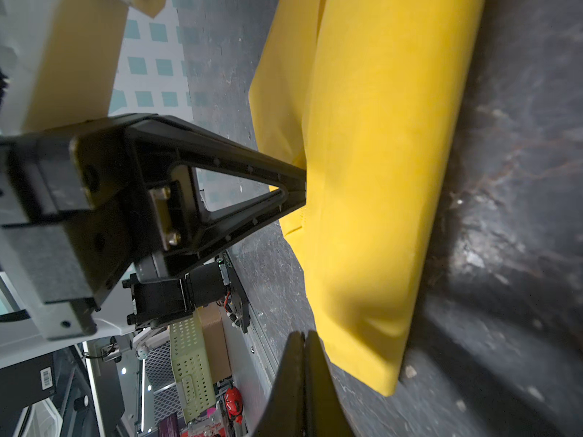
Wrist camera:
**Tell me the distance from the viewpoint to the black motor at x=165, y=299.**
about 14.6 inches

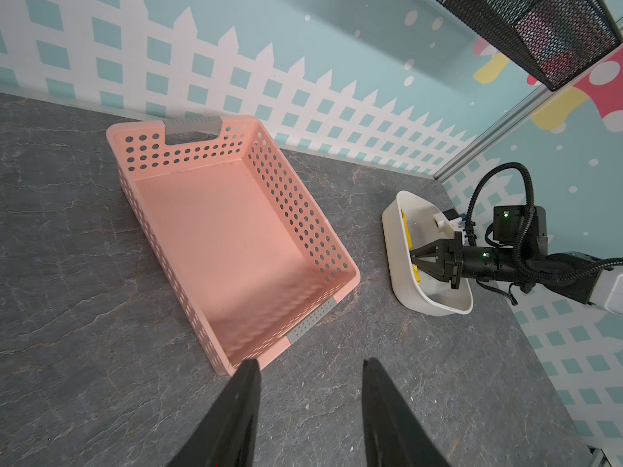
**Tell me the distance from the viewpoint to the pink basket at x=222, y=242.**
about 14.9 inches

